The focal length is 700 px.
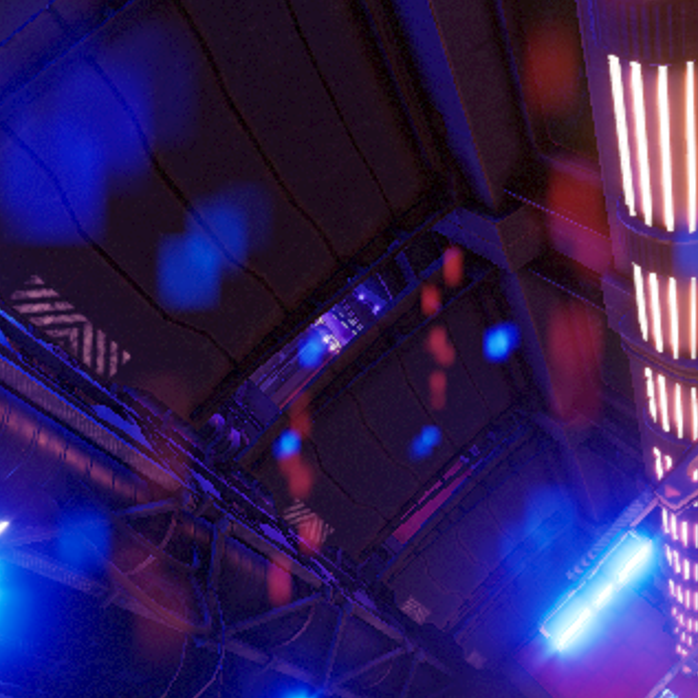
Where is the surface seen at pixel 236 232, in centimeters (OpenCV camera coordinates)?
(-113, -116, 737)

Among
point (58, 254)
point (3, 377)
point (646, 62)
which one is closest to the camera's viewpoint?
point (646, 62)

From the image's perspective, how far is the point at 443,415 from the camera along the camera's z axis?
36.9 feet

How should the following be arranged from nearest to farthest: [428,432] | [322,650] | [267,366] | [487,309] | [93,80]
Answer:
[93,80]
[487,309]
[428,432]
[322,650]
[267,366]

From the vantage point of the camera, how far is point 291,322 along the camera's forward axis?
835 centimetres

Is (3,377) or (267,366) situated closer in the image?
(3,377)

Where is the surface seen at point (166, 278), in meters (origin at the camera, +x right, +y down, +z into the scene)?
(-1.79, -0.67, 7.11)

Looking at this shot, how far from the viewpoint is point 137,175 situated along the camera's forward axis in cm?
648

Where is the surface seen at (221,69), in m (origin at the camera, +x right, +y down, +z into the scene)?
(-1.11, -2.44, 6.48)

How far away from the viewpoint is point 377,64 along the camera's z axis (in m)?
7.25

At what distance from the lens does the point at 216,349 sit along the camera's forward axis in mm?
7913

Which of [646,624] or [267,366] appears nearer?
[646,624]

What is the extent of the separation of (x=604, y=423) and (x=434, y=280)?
4565 millimetres

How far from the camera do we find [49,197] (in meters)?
6.10

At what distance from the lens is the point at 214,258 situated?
24.1 ft

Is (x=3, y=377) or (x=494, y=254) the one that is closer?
(x=3, y=377)

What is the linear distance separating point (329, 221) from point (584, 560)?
5212mm

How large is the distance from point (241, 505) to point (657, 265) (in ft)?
37.2

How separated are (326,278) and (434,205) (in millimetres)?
1615

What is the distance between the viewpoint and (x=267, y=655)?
1434cm

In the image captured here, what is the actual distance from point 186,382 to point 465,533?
8.08 meters

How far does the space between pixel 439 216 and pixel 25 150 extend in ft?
14.3

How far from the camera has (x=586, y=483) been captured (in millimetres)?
13980
